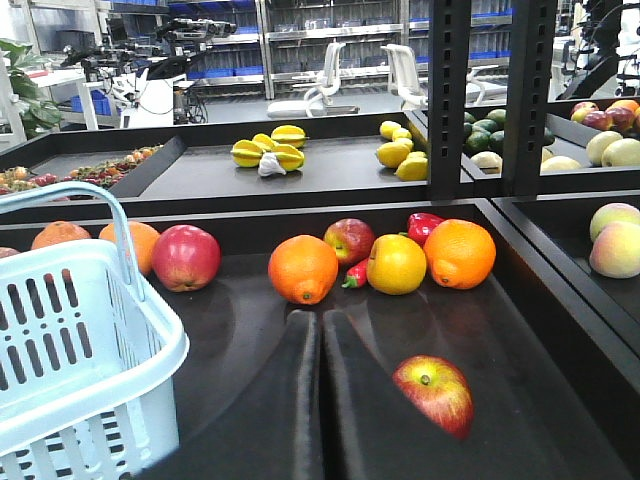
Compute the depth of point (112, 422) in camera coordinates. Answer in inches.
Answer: 13.4 in
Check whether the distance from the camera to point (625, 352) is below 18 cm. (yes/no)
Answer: no
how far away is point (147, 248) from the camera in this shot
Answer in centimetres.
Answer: 74.9 cm
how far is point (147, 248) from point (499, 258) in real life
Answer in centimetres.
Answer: 51.1 cm
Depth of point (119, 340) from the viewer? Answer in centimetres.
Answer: 54.0 cm
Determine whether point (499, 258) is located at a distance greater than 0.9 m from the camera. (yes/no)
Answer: no
